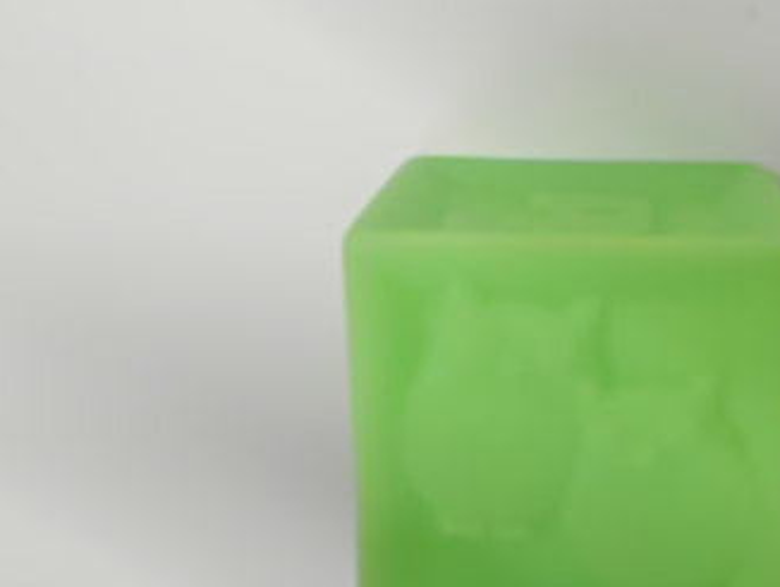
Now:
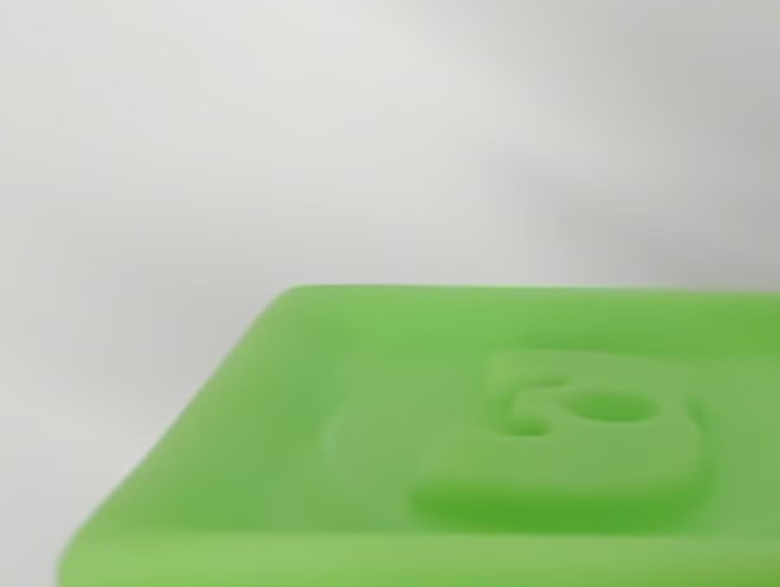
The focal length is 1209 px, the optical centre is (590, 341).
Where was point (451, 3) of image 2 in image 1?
out of view
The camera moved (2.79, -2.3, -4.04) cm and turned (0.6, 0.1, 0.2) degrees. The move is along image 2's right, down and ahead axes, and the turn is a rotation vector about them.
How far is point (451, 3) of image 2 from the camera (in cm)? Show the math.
Match in image 1: out of view, so can't triangulate
Estimated depth ≈ 20.4 cm
